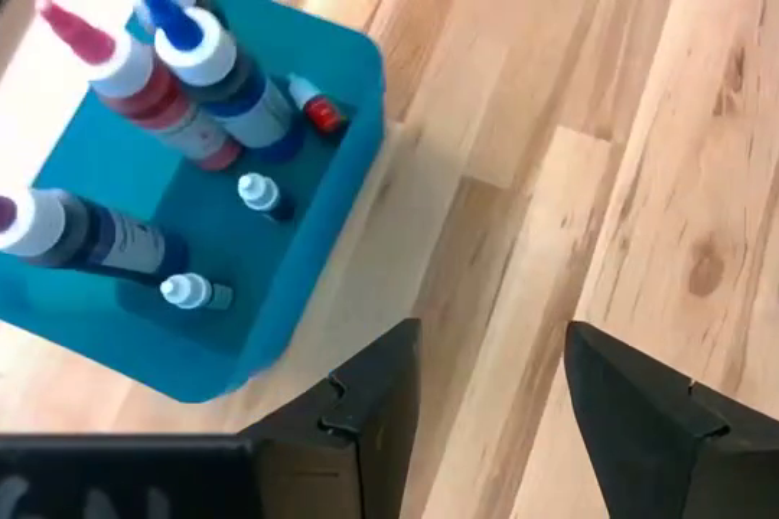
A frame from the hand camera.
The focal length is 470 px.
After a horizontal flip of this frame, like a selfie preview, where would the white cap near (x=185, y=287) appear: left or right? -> Right
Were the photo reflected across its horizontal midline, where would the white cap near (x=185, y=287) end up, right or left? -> Left
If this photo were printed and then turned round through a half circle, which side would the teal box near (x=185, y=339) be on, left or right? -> Right
